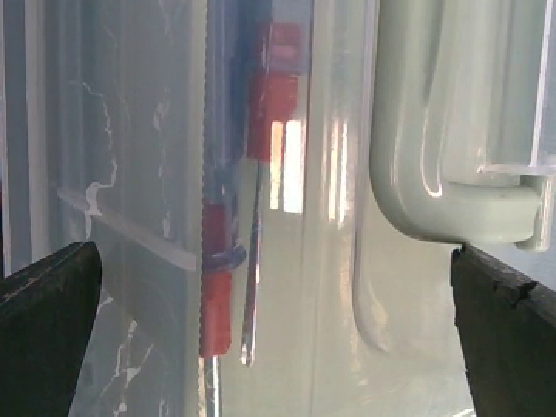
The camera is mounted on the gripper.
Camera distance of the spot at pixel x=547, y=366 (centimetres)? 9.6 cm
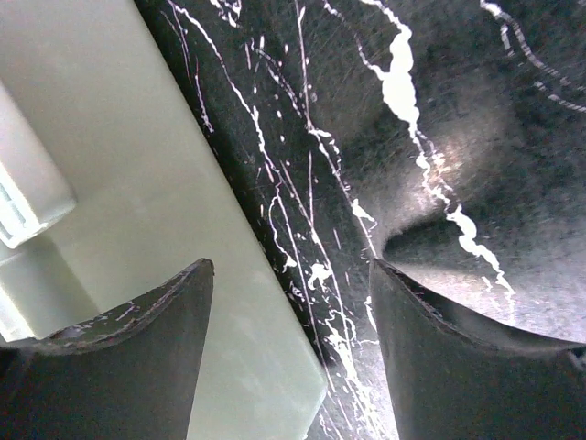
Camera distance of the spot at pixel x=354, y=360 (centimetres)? 20.2 cm
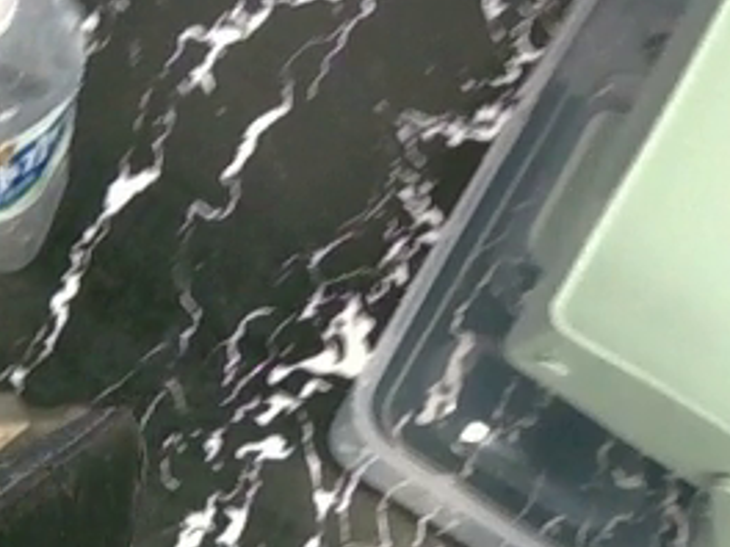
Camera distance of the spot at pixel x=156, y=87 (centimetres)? 53.0 cm
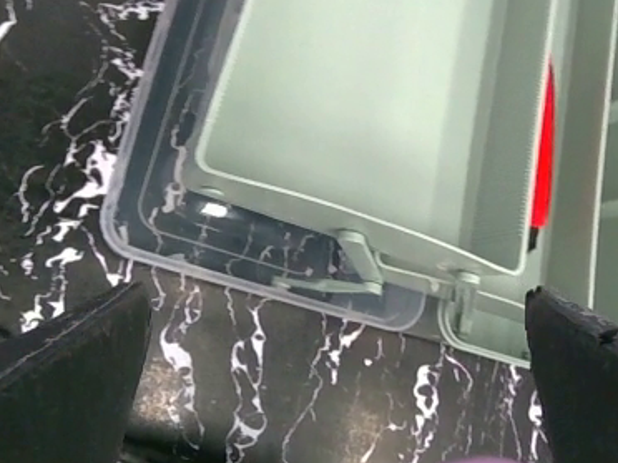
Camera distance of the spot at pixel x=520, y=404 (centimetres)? 59.8 cm
